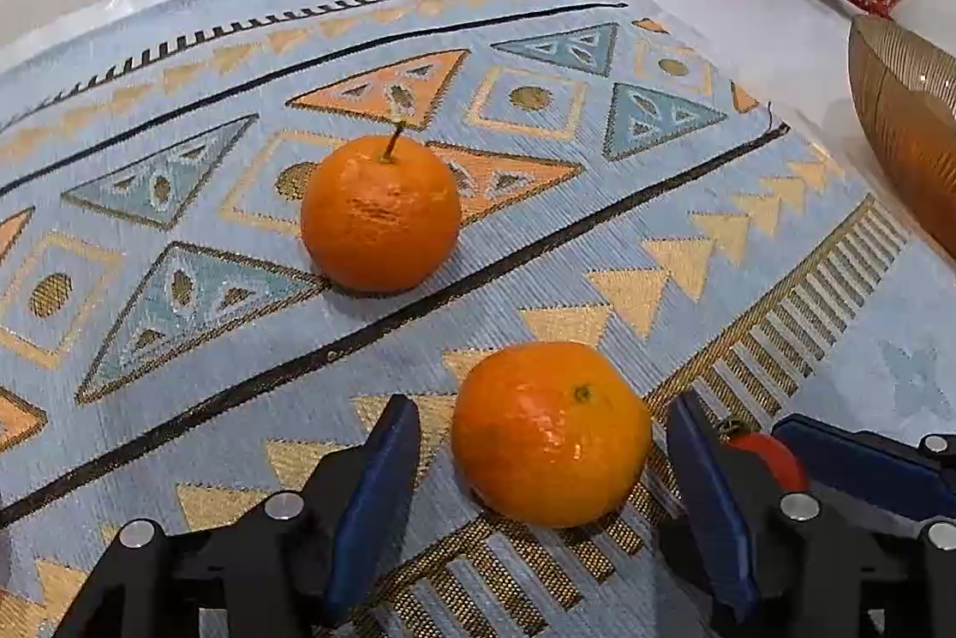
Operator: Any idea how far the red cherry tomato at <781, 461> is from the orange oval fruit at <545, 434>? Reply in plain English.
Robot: From the red cherry tomato at <781, 461> to the orange oval fruit at <545, 434> it is 6.2 cm.
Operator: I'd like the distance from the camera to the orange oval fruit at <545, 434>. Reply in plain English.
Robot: The picture puts the orange oval fruit at <545, 434> at a depth of 10.1 cm.
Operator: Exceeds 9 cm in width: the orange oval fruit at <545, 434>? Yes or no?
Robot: No
